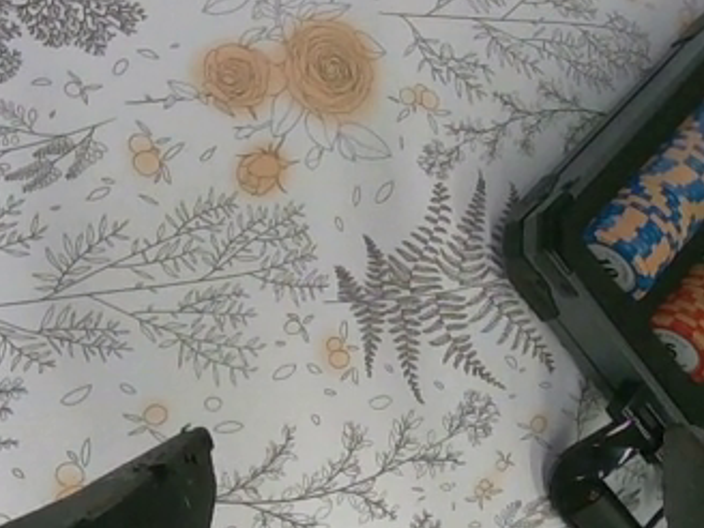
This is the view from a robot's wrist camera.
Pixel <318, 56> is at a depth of 373 mm.
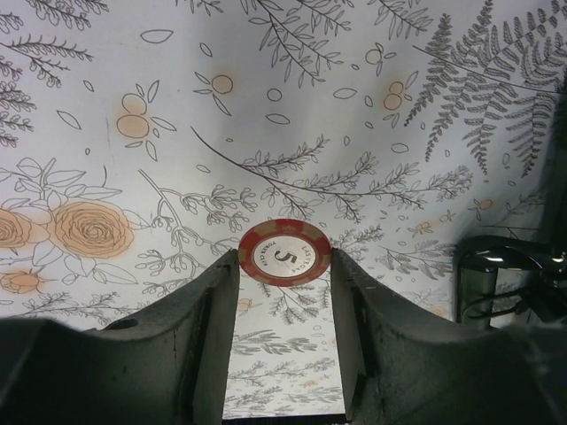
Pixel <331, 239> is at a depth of 213 mm.
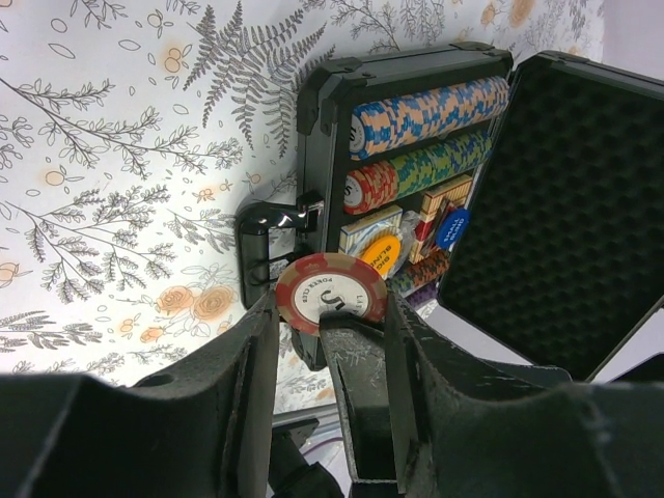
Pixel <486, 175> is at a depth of 440 mm.
